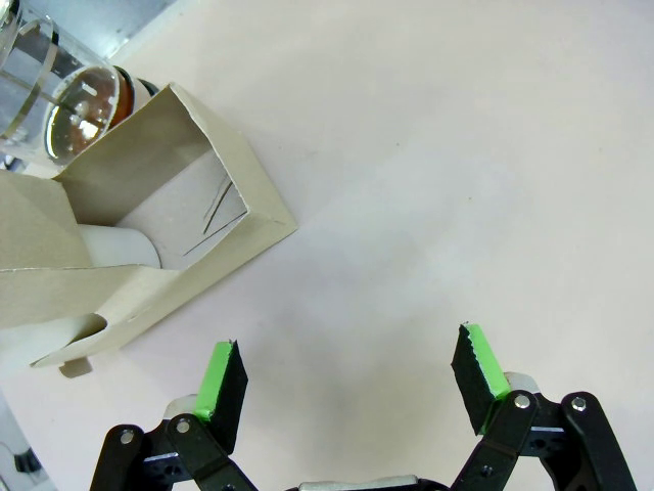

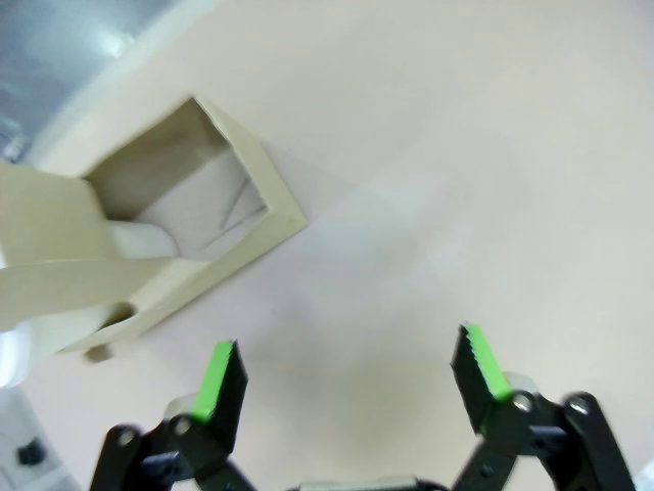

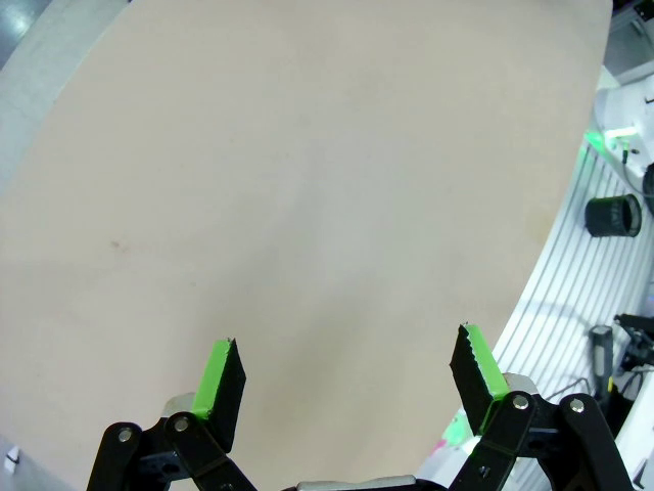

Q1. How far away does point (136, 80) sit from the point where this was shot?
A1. roughly 34.4 cm

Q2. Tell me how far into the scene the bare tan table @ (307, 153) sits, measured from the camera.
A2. roughly 37.7 cm

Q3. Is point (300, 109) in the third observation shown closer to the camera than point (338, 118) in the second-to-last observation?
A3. nope

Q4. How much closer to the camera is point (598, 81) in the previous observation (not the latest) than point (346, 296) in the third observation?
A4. 14.8 cm

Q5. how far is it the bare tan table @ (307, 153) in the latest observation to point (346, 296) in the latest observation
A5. roughly 15.4 cm

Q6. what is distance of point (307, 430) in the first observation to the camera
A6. roughly 23.7 cm

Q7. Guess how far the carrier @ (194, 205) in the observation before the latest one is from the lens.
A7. roughly 28.4 cm

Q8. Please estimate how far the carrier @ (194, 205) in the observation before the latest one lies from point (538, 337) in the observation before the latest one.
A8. roughly 28.6 cm

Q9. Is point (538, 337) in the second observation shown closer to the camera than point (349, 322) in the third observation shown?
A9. yep

